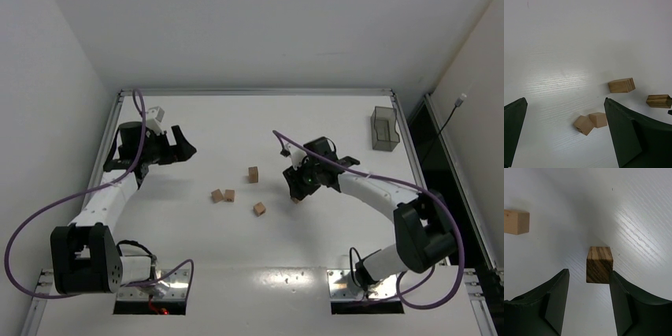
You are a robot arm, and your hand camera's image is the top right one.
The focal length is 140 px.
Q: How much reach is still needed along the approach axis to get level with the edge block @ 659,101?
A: Still 13.5cm.
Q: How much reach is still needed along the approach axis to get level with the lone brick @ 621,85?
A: Still 12.8cm.
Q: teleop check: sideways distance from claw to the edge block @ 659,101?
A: Around 26.9cm to the right.
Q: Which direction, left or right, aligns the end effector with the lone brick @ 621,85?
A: Right, as far as I can tell.
